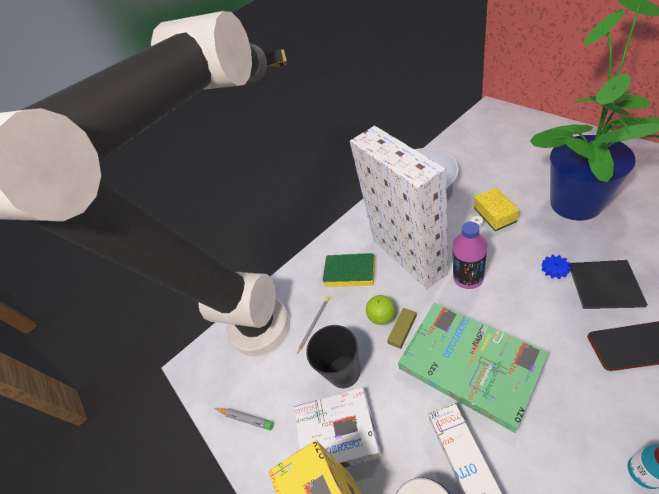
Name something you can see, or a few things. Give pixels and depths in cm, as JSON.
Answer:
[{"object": "marker", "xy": [246, 418], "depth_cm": 73.2}, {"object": "box", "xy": [339, 426], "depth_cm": 66.5}, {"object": "book", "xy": [474, 365], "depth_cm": 68.4}, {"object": "tile", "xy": [607, 285], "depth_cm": 73.6}]

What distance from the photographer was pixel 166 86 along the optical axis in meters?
0.50

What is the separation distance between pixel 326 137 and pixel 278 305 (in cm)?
192.0

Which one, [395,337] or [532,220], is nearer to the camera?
[395,337]

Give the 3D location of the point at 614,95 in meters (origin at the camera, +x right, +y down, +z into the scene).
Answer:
(0.423, -0.225, 0.587)

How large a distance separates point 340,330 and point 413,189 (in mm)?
282

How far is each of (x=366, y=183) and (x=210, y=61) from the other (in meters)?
0.35

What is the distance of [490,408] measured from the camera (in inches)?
25.00

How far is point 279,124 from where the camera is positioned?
2808 millimetres

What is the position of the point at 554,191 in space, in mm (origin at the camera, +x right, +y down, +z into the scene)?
(476, -117, 834)

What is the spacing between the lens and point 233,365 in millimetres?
827

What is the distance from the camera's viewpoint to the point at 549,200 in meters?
0.90

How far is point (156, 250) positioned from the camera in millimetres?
517

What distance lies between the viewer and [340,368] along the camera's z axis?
2.502ft

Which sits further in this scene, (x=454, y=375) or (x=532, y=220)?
(x=532, y=220)

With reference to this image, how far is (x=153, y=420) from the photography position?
5.261 ft

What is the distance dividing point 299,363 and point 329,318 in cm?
11.3
